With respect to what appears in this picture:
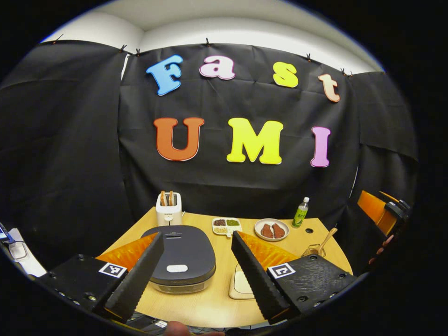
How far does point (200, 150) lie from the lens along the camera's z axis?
0.88 metres

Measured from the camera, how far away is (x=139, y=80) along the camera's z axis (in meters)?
0.76

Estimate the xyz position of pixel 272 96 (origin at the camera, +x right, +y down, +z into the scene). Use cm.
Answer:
(32.6, -51.2, 80.7)

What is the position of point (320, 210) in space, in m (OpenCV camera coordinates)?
(0.693, 0.322, 0.858)

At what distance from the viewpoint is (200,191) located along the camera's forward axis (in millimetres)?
915

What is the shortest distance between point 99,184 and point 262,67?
4.491 feet

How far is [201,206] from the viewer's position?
93.1 centimetres

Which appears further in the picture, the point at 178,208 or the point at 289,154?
the point at 289,154

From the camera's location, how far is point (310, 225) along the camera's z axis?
763 mm

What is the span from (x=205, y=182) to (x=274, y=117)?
0.63 metres

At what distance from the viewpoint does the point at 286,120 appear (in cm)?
84.7

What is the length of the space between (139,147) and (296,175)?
1.02m

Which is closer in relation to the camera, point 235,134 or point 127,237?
point 127,237

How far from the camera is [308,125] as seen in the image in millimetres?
824

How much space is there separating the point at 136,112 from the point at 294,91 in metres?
1.07

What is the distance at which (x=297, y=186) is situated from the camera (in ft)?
2.94

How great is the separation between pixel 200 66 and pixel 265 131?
643 millimetres

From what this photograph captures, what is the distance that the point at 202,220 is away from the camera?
30.96 inches

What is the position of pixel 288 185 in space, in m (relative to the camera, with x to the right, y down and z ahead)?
(0.418, 0.124, 0.899)

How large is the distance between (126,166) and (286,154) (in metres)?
1.06

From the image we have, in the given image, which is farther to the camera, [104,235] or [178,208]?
[104,235]
